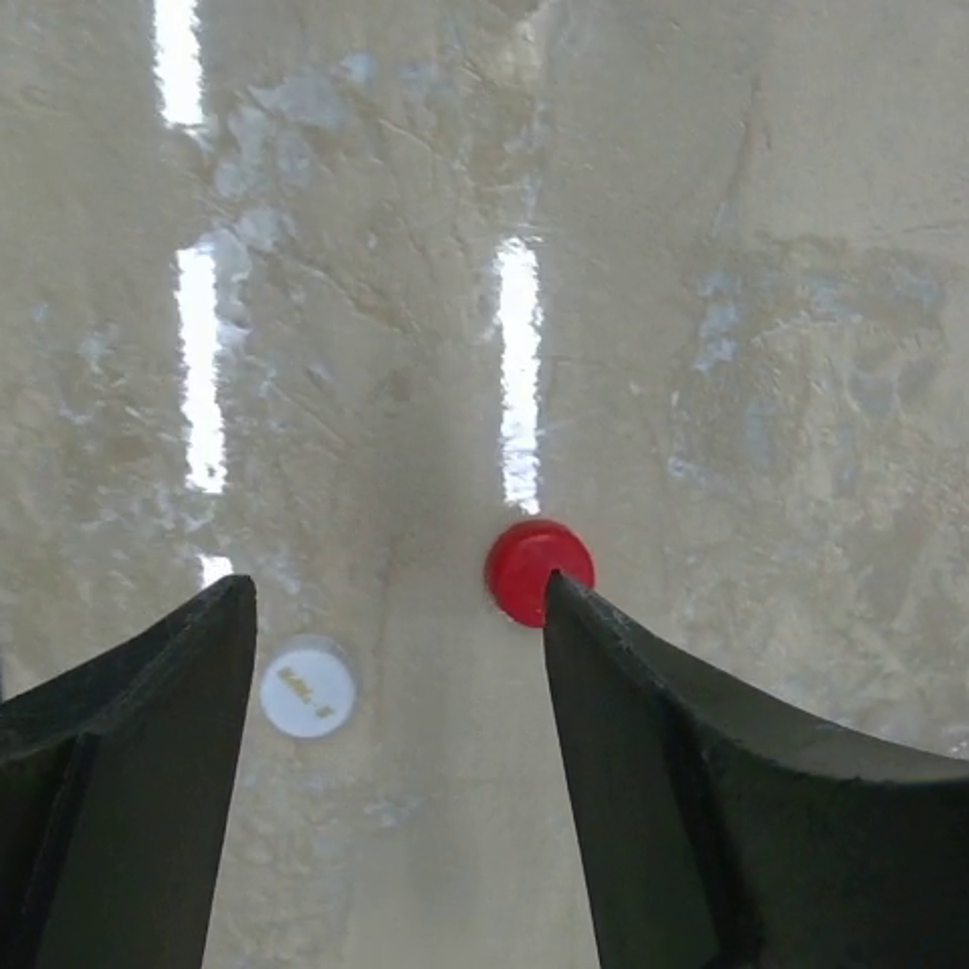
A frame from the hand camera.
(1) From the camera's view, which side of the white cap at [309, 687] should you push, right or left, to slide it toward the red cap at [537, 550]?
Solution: left
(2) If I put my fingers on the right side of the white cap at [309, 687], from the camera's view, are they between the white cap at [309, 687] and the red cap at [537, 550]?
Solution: yes
